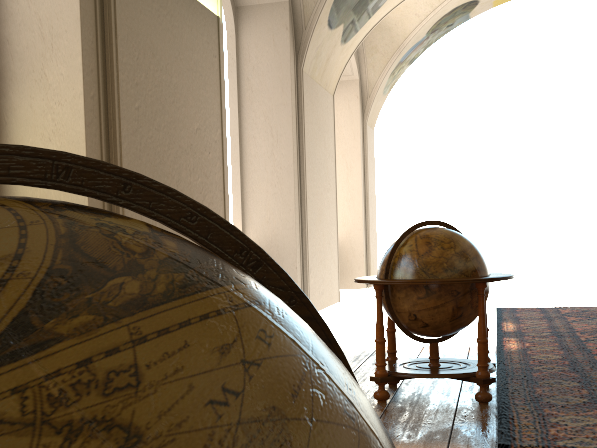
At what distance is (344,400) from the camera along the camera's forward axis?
779 millimetres

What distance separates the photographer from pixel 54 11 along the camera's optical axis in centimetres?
723

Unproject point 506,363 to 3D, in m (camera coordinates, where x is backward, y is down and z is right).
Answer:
(-8.89, 1.38, 2.05)

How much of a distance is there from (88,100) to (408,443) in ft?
12.4

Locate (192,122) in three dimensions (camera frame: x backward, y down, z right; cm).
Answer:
(-955, -109, -114)

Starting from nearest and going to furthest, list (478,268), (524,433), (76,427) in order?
(76,427), (524,433), (478,268)

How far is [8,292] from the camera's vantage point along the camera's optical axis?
64cm

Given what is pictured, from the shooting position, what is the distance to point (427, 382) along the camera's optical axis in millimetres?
8004

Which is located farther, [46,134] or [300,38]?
[300,38]

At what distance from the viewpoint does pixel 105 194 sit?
0.95m

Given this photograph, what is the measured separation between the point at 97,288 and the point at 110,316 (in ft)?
0.11

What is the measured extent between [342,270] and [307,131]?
7.62 meters

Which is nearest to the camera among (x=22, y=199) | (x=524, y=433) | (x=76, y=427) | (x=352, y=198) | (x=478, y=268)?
(x=76, y=427)

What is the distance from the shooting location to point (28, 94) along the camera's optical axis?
7276mm

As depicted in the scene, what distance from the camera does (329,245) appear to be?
17.4 meters

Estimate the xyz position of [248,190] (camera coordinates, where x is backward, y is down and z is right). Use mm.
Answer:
(-15027, -562, -850)

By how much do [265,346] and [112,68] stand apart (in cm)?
716

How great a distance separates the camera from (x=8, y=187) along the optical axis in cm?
731

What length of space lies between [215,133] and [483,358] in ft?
15.3

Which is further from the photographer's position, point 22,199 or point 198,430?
point 22,199

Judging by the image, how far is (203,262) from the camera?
81 centimetres

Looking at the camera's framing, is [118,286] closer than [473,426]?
Yes

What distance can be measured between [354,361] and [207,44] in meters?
3.93
